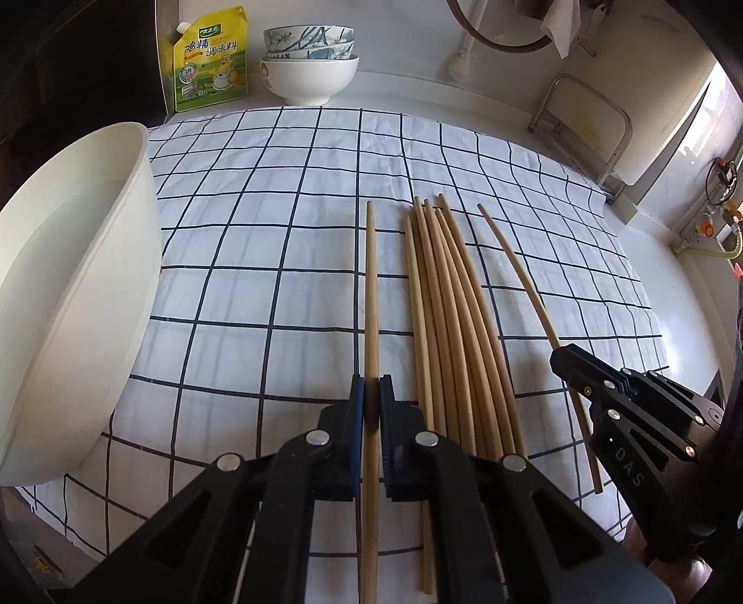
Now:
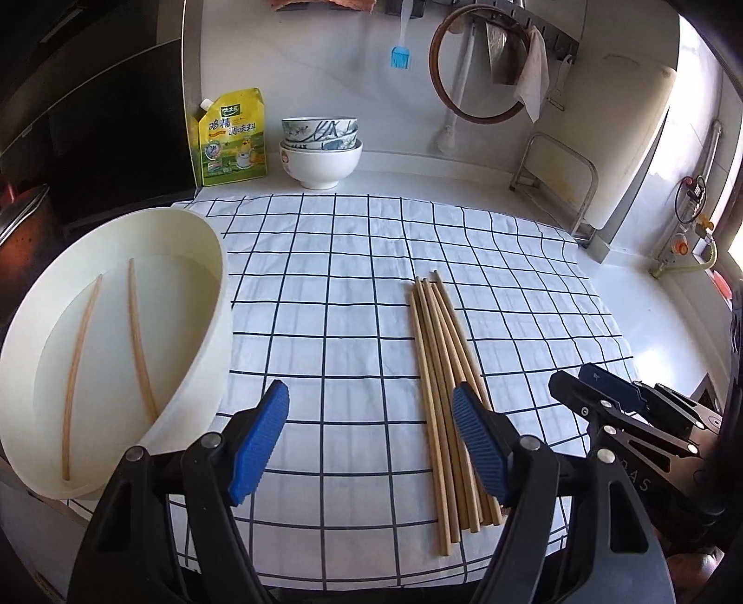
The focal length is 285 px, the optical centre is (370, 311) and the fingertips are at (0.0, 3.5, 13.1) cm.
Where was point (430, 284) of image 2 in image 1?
[433, 209]
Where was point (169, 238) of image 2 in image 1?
[108, 161]
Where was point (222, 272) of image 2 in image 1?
[129, 174]
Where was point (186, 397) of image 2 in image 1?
[55, 363]
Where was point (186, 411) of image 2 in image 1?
[60, 383]
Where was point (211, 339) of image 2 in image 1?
[89, 268]
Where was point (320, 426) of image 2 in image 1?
[259, 401]
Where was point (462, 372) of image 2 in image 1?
[473, 328]
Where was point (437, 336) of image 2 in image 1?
[440, 274]
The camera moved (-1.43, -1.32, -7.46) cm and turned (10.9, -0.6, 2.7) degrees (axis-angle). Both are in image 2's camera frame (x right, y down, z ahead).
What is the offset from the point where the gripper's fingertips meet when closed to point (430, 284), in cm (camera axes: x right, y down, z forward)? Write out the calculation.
Match in image 1: (433, 209)
Lens distortion: too large to triangulate
Estimated depth: about 29.0 cm
Right of the camera: about 6.2 cm
Down from the camera: about -2.9 cm
Offset = (right, down, depth) - fingertips = (6.2, -2.9, 29.0) - (0.0, 3.5, 13.1) = (6.2, -6.4, 15.9) cm
Between the fingers? no
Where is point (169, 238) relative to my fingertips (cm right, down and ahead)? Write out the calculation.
Match in image 1: (108, 161)
Lens distortion: too large to triangulate
Estimated depth: about 24.1 cm
Right of the camera: about -21.4 cm
Down from the camera: about -7.8 cm
Offset = (right, down, depth) - fingertips = (-21.4, -7.8, 24.1) - (0.0, 3.5, 13.1) = (-21.4, -11.3, 11.0) cm
Between the fingers? no
